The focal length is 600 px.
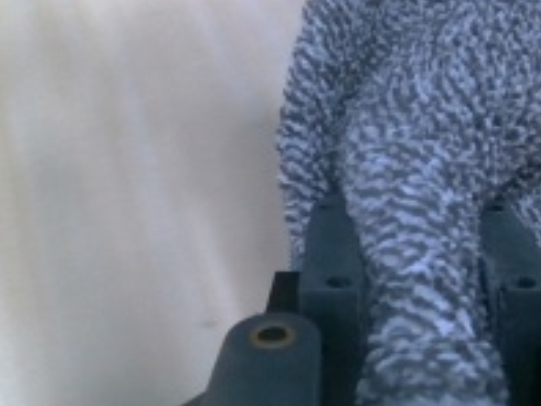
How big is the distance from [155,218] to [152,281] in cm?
2.2

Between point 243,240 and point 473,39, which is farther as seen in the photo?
point 243,240

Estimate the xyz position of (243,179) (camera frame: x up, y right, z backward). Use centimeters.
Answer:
(0.7, -0.8, -19.5)

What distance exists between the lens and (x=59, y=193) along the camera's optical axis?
20.6cm

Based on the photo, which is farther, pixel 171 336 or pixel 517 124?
pixel 171 336

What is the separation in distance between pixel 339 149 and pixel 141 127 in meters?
0.133

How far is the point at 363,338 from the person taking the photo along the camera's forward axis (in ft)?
0.241

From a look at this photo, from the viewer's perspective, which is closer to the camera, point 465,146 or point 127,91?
point 465,146

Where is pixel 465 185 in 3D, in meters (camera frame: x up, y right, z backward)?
(0.003, 0.028, -0.083)

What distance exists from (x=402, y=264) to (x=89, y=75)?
7.28 inches

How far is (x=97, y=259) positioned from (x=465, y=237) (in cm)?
13.6

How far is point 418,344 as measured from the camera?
0.069 meters

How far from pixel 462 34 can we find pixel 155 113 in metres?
0.147

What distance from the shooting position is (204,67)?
22.5 cm

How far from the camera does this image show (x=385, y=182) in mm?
84

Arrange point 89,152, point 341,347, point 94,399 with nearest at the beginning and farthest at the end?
point 341,347, point 94,399, point 89,152

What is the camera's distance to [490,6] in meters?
0.087

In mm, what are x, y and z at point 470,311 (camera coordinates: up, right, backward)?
(-14, 25, -72)

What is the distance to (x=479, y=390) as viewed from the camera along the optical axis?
0.215ft

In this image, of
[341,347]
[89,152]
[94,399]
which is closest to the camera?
[341,347]

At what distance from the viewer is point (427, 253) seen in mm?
77

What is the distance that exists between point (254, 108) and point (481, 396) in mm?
157

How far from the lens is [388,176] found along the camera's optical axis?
84 millimetres
